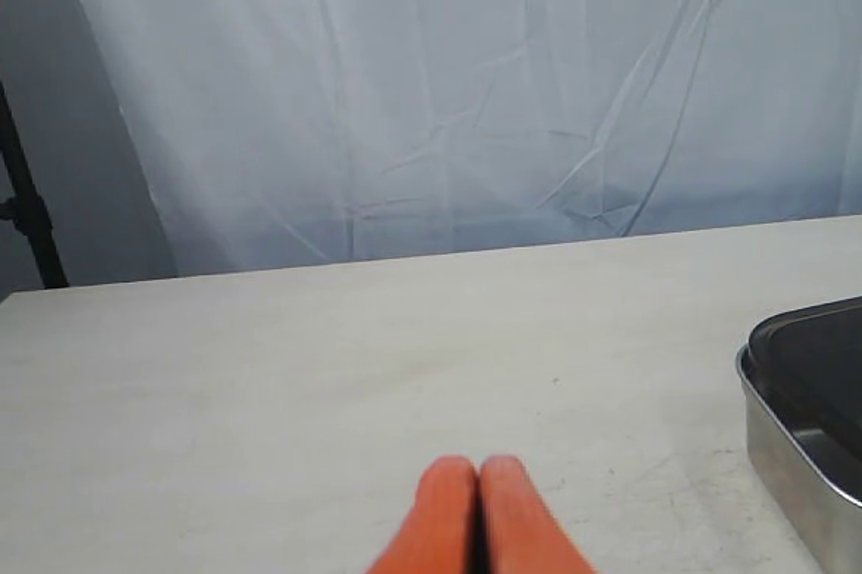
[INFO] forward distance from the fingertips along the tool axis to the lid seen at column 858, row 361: 0.233 m
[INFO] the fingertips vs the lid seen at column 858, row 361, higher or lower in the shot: lower
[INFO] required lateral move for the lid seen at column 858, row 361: right
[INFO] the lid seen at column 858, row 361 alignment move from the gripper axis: right 0.192 m; down 0.075 m
